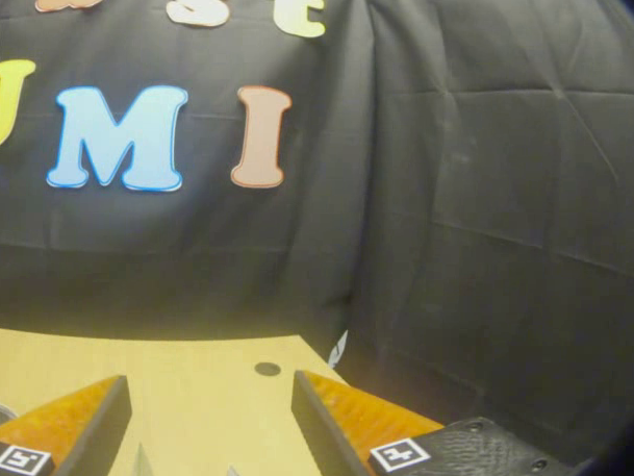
Measured in 3D, the distance from pixel 211,19 to pixel 137,315 is 94.4 cm.
Pixel 412,155 sits 84.4 cm from the camera.
The camera depth at pixel 137,315 is 73.0 cm.
The distance from the camera to pixel 90,1 comes out to 52.7 cm.
Pixel 390,226 sits 89.4 cm from the camera.
Between pixel 64,98 and pixel 211,19, the nearer to the camera turns out to be pixel 64,98.
